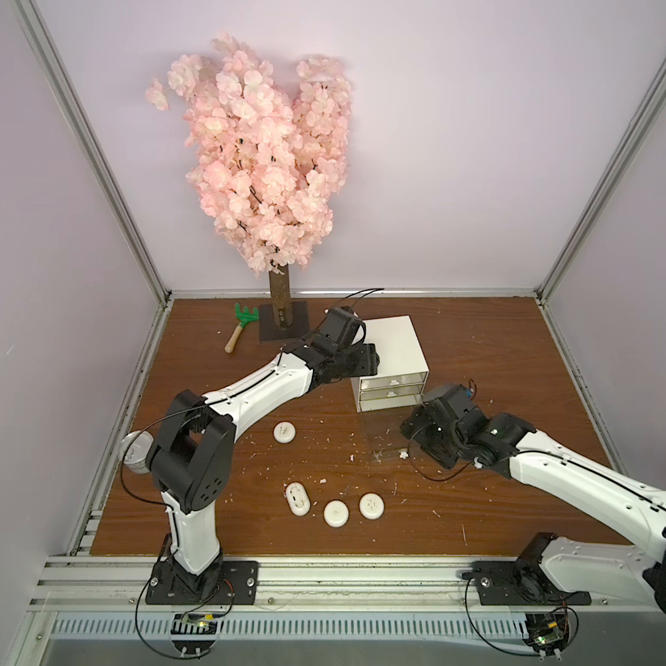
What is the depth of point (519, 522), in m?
0.834
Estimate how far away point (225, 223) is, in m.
0.809
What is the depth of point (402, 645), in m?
0.694
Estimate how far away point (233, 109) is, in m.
0.607
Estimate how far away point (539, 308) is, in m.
1.218
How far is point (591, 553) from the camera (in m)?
0.569
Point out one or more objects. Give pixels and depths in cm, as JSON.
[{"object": "pink blossom artificial tree", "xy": [268, 165], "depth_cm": 66.6}, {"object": "green toy rake", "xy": [244, 317], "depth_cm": 118.6}, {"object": "white oval earphone case", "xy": [298, 498], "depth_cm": 83.0}, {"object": "white round earphone case", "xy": [372, 503], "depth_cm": 82.0}, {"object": "white round earphone case bottom", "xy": [336, 513], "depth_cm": 81.2}]
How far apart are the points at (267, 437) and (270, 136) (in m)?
0.635
